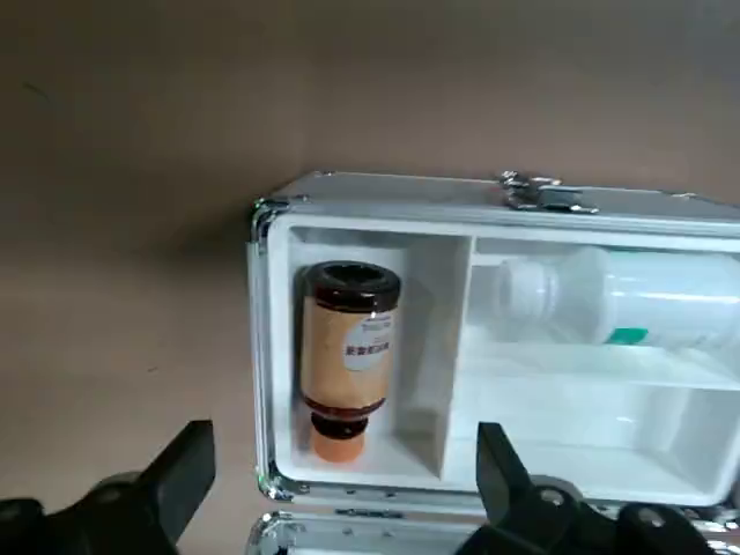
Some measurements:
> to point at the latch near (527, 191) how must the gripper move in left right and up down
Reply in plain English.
Aligning the claw with the latch near (527, 191) in the gripper's own frame takes 2.9 inches right and 3.3 inches up.
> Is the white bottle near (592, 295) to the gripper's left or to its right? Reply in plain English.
With the gripper as reference, the white bottle near (592, 295) sits to the right.
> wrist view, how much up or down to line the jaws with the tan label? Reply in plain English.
In the gripper's frame, the tan label sits relative to its pointing line, up or down, at 0.7 inches up.
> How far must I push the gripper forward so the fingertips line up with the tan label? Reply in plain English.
The approach-axis offset between the TCP and the tan label is 1.7 inches.
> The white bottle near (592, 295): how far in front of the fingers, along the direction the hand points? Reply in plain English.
The along-axis distance from the fingertips to the white bottle near (592, 295) works out to 1.6 inches.
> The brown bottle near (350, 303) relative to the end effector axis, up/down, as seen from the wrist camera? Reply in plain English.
In the wrist camera image, the vertical offset of the brown bottle near (350, 303) from the gripper's pointing line is 1.5 inches up.
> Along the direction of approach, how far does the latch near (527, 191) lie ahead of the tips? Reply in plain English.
Only counting the approach direction, the latch near (527, 191) is forward of the fingertip plane by 1.7 inches.
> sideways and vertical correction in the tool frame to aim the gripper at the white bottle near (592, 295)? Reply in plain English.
The alignment correction needed for the white bottle near (592, 295) in the end effector's frame is 4.0 inches right and 1.6 inches up.
